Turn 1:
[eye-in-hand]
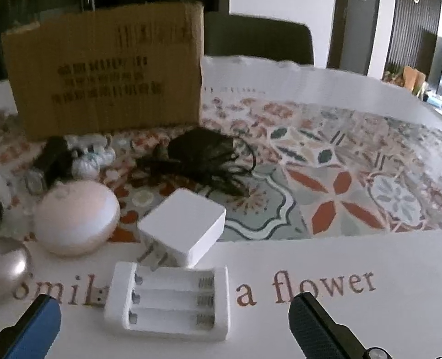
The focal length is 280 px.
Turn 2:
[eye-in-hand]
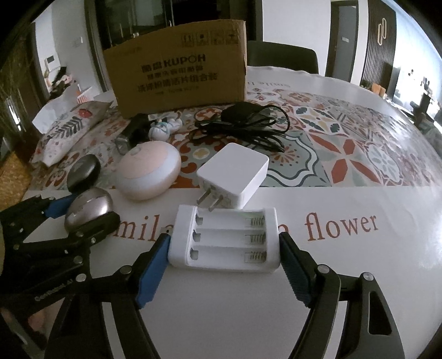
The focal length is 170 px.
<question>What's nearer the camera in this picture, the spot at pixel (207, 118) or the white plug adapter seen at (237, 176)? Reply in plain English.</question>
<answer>The white plug adapter seen at (237, 176) is closer to the camera.</answer>
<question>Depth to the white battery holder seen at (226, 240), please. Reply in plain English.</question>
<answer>It's about 113 mm away.</answer>
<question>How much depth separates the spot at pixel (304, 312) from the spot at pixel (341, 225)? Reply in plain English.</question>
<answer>About 37 mm further away.</answer>
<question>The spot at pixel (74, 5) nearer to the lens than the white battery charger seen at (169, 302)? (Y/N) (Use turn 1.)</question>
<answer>N</answer>
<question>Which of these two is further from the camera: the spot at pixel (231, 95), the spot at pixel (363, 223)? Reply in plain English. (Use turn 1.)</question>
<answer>The spot at pixel (231, 95) is the more distant one.</answer>
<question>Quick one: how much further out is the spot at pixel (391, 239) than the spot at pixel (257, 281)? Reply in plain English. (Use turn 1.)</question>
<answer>About 44 mm.</answer>
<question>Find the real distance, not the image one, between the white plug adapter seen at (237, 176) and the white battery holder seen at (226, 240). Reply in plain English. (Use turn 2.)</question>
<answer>Best guess: 49 mm.</answer>
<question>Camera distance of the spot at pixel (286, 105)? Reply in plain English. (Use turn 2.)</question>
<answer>I'd say 266 mm.</answer>
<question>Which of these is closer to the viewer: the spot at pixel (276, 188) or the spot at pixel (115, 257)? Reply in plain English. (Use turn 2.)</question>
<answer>That would be the spot at pixel (115, 257).</answer>
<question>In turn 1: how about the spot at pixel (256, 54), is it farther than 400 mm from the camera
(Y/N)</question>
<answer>Y</answer>
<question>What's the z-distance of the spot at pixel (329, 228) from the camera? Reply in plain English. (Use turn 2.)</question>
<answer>It's about 123 mm away.</answer>
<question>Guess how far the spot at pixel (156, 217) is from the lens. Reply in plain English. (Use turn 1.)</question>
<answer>It's roughly 191 mm from the lens.</answer>
